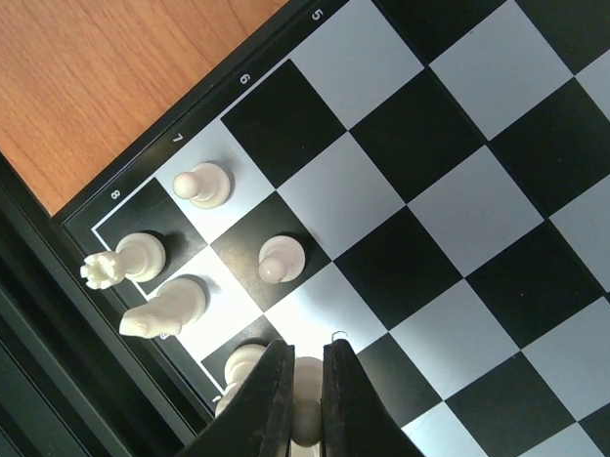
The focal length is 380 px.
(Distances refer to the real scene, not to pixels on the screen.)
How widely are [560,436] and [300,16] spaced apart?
0.550 ft

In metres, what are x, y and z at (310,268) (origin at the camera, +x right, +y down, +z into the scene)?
(0.002, 0.014, 0.134)

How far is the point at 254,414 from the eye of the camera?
0.057 metres

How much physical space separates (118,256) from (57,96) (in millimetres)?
85

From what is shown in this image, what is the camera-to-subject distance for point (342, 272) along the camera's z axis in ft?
0.436

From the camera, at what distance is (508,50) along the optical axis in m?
0.118

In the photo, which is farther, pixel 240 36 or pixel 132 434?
pixel 132 434

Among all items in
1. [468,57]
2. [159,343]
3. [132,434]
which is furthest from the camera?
[132,434]

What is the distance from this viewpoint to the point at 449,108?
123 mm

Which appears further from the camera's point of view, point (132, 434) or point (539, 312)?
point (132, 434)

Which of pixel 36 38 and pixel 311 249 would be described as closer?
pixel 311 249

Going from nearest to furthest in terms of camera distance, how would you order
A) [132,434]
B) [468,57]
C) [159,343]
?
[468,57] → [159,343] → [132,434]

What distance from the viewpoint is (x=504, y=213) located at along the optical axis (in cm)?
12.4

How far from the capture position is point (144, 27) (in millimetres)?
149

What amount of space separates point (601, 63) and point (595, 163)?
0.099 ft

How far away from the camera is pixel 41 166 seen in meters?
0.160

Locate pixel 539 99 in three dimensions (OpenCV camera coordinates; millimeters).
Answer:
(74, -41, 119)

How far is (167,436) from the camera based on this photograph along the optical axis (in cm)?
18.5

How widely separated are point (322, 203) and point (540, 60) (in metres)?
0.082

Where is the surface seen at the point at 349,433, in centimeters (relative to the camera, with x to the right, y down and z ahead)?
(0.6, 2.9, 5.3)

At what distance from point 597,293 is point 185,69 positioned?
16.7 centimetres

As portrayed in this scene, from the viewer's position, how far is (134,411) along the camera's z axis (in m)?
0.183

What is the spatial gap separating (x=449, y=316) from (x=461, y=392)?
28mm
